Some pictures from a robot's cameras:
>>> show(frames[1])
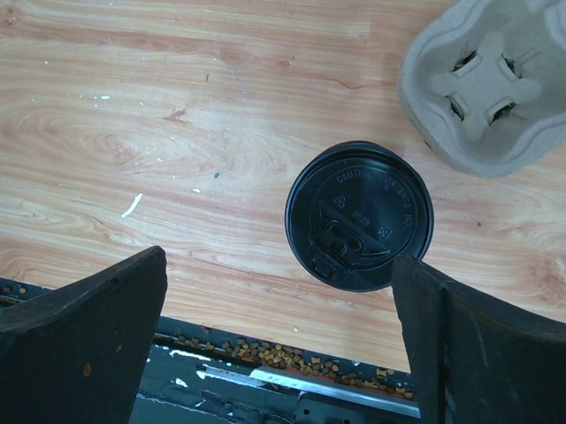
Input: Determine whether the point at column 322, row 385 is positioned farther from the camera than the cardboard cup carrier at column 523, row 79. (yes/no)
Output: Yes.
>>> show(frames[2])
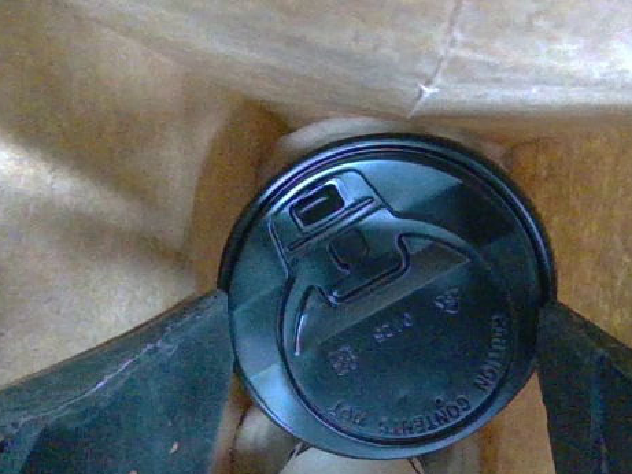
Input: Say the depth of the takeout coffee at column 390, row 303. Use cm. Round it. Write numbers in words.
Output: Thirteen centimetres.
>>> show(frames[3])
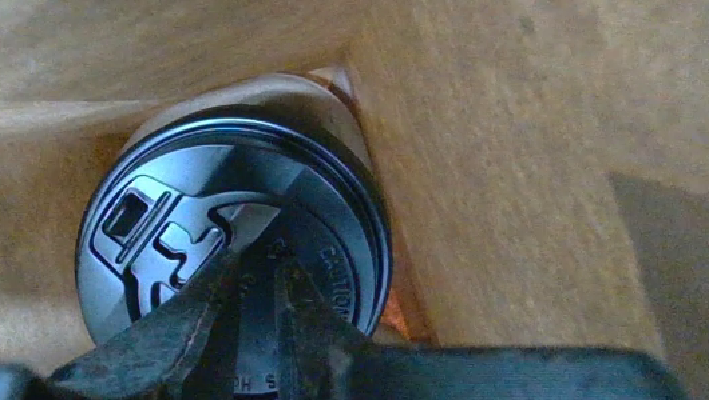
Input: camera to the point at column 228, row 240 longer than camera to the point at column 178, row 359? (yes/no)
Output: Yes.
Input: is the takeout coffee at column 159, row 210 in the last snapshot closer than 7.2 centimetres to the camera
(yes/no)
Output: No.
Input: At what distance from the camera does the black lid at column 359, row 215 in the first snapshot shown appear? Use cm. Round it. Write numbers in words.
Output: Twenty-two centimetres.
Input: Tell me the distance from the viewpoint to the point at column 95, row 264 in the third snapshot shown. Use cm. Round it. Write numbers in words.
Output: Fourteen centimetres.
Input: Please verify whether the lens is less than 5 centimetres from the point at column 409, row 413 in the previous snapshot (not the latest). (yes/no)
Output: No.
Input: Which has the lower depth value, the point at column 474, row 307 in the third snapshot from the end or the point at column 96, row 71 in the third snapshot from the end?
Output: The point at column 474, row 307 in the third snapshot from the end.
